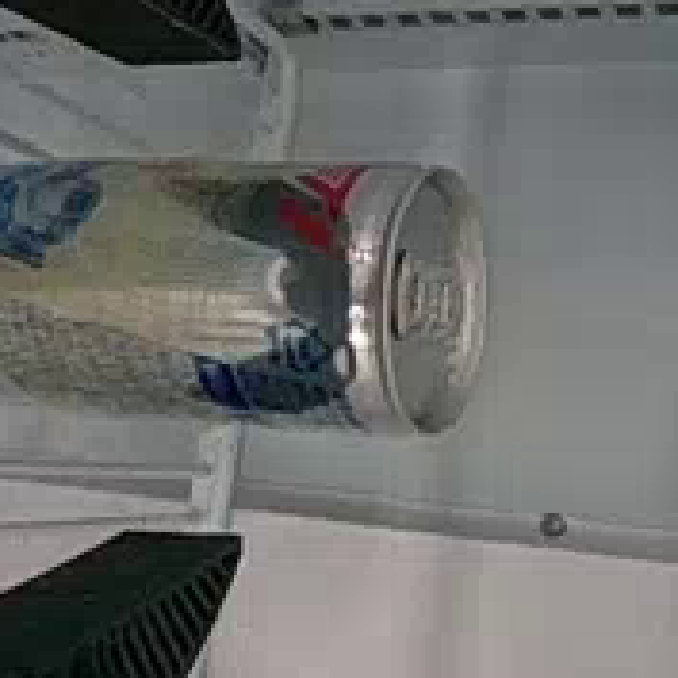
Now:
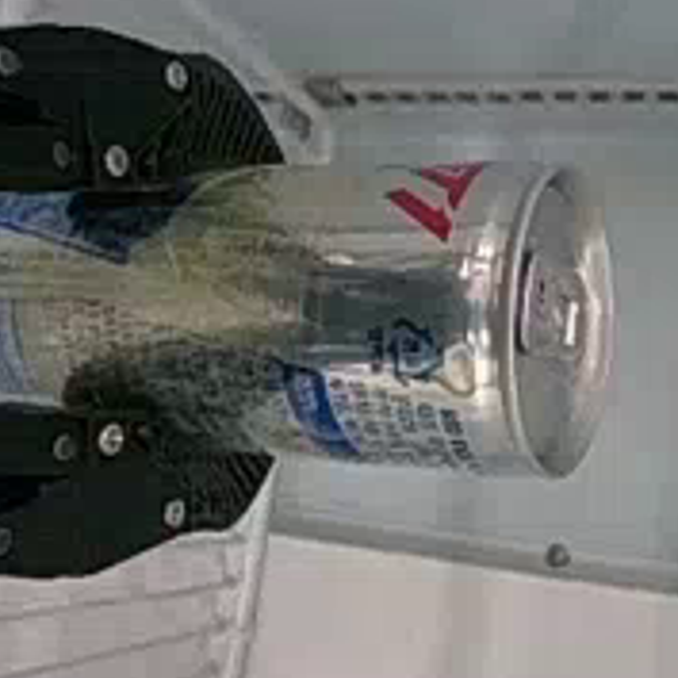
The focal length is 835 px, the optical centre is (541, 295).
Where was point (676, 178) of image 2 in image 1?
[675, 106]
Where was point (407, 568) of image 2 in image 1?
[385, 543]
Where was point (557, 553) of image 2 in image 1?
[552, 523]
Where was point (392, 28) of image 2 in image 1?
out of view
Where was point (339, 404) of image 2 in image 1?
moved
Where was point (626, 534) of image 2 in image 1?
[627, 499]
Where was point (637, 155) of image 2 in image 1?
[632, 82]
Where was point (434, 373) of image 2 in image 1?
moved
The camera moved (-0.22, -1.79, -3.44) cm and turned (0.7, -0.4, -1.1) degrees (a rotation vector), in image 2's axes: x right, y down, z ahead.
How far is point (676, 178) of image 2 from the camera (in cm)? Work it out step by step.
In image 1: (675, 106)
Lens distortion: small
With the camera's turn undone = (675, 106) rotated by (-0.7, 0.4, 1.1) degrees = (684, 119)
Disparity in y = 119 - 178 = -59 px
Pixels from centre = 119 - 295 = -176 px
Depth = (focal length * move down - pixels from centre * move ahead) / disparity = (835 * (-1.79) - (-176) * (-3.44)) / (-59) = (-1494.65 - 605.44) / (-59) = -2100.09 / (-59) = 35.6 cm
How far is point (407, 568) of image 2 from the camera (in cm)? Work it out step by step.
In image 1: (385, 543)
Lens distortion: small
With the camera's turn undone = (385, 543) rotated by (-0.7, 0.4, 1.1) degrees = (386, 551)
Disparity in x = 386 - 407 = -21 px
Pixels from centre = 386 - 541 = -155 px
Depth = (focal length * move right - pixels from centre * move ahead) / disparity = (835 * (-0.22) - (-155) * (-3.44)) / (-21) = (-183.7 - 533.2) / (-21) = -716.9 / (-21) = 34.1 cm
